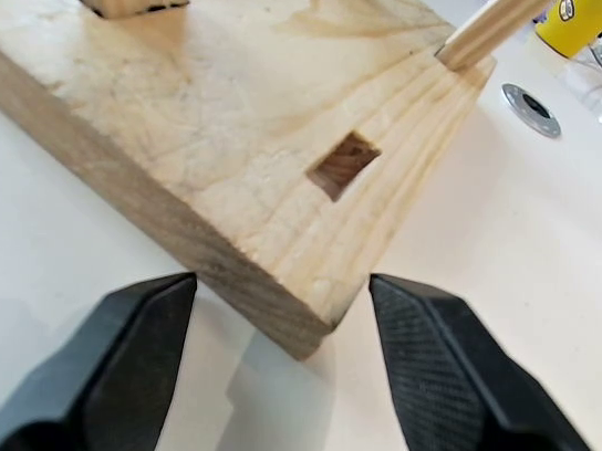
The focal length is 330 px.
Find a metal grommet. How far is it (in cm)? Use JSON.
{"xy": [531, 112], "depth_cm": 25.8}
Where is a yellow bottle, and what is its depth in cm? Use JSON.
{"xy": [581, 13], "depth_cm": 41.0}
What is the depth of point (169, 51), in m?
0.104
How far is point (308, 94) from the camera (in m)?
0.122
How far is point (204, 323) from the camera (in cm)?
9.8
